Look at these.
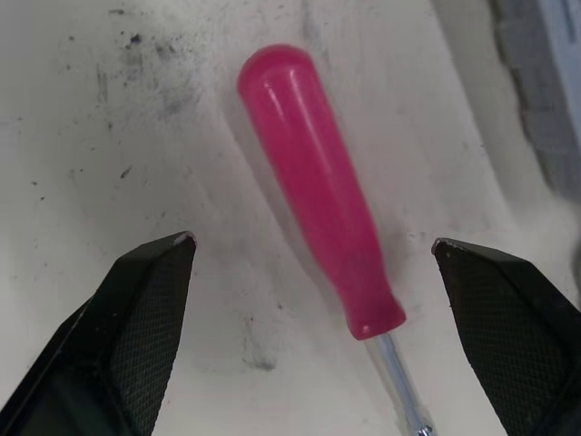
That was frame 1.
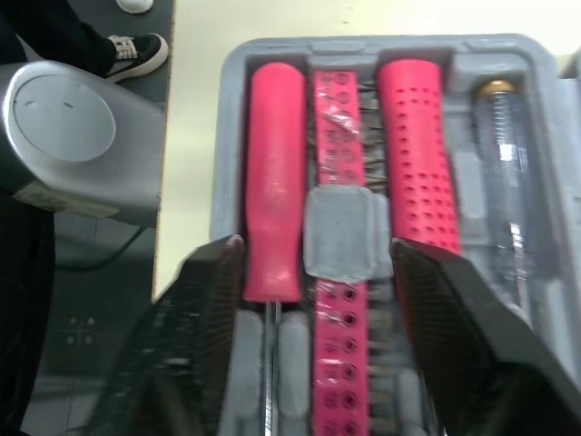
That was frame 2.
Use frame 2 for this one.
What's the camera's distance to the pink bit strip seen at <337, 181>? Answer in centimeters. By my estimate, the pink bit strip seen at <337, 181> is 12.2 cm from the camera.
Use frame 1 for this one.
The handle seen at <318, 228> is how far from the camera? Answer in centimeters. The handle seen at <318, 228> lies at roughly 9.3 cm from the camera.
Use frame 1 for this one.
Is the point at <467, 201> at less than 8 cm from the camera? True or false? false
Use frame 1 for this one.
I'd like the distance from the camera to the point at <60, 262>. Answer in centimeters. The point at <60, 262> appears at a camera distance of 10.8 cm.
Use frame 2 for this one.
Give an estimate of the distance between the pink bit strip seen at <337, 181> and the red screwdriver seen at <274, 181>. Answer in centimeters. The 3D distance between the pink bit strip seen at <337, 181> and the red screwdriver seen at <274, 181> comes to 2.1 cm.
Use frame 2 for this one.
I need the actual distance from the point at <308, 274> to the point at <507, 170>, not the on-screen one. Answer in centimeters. The straight-line distance between the point at <308, 274> and the point at <507, 170> is 7.9 cm.
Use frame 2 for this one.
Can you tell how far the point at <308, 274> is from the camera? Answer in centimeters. The camera sees the point at <308, 274> at a depth of 11.7 cm.
